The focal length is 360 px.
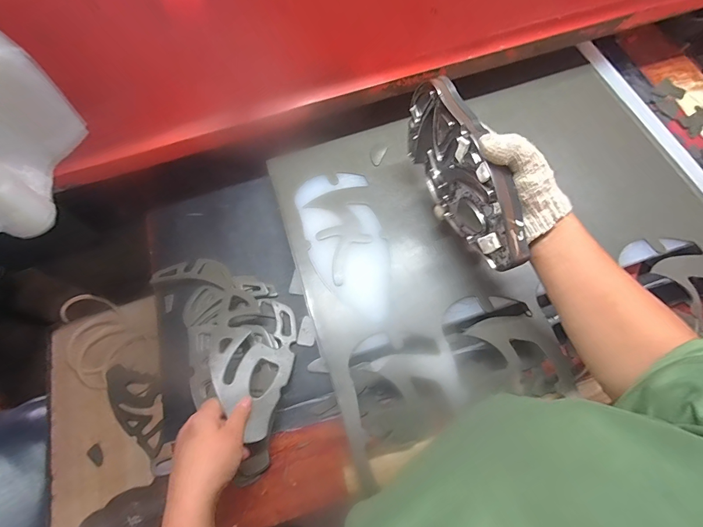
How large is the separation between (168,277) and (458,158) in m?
0.425

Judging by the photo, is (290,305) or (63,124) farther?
(290,305)

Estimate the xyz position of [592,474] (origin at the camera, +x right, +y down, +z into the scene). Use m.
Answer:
(0.138, 0.121, 0.205)

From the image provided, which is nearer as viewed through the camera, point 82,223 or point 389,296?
point 389,296

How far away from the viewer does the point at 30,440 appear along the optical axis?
3.173 ft

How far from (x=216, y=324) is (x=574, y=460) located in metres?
0.415

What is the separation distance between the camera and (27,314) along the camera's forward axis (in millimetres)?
949

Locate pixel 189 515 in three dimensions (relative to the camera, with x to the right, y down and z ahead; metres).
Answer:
(-0.139, 0.216, 0.307)

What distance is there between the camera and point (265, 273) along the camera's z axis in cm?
52.4

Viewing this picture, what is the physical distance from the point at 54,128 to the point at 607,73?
2.603ft

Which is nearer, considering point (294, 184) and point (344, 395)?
point (344, 395)

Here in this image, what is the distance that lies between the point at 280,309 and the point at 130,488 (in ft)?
1.614

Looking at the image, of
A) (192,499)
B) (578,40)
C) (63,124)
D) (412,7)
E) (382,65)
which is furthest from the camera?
(578,40)

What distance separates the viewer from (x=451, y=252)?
1.578 ft

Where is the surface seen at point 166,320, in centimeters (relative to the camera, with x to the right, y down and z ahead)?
(-26.1, 8.1, 50.6)

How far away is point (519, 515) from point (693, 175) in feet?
1.839

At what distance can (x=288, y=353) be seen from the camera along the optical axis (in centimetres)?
47.2

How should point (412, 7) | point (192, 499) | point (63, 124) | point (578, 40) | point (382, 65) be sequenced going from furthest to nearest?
point (578, 40), point (382, 65), point (412, 7), point (63, 124), point (192, 499)

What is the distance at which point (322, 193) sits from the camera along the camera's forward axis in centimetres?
52.9

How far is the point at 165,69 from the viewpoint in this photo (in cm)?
45.5

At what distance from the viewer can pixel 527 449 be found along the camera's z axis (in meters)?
0.241

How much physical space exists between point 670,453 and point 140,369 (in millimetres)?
835

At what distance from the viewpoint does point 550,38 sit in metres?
0.552
